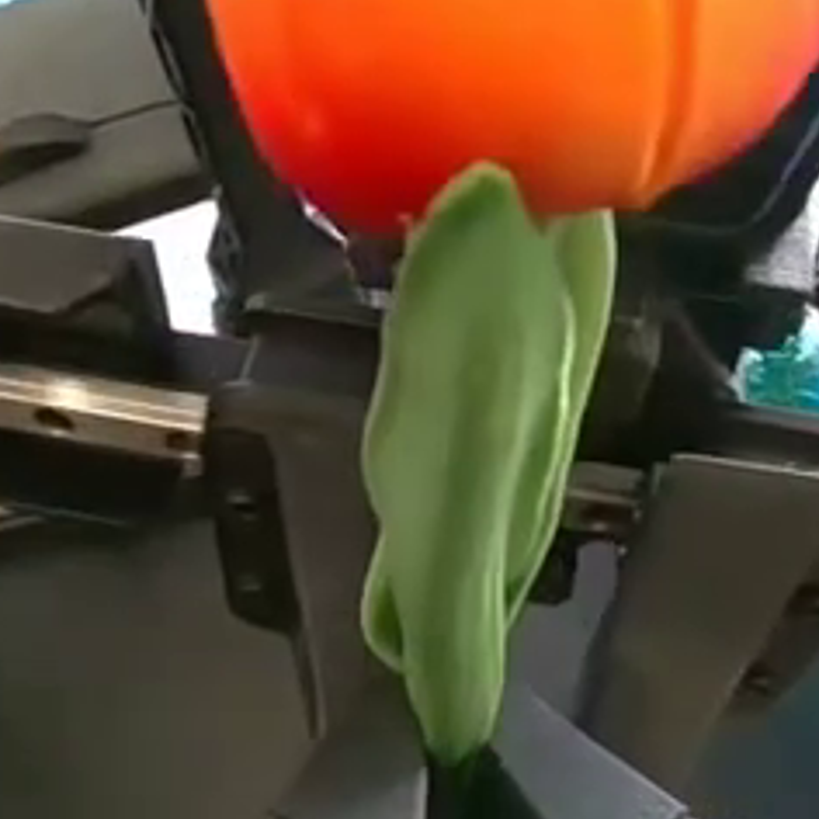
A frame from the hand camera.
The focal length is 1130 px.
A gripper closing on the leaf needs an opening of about 18 mm.
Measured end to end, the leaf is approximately 40 mm.
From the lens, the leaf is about 88 mm away.
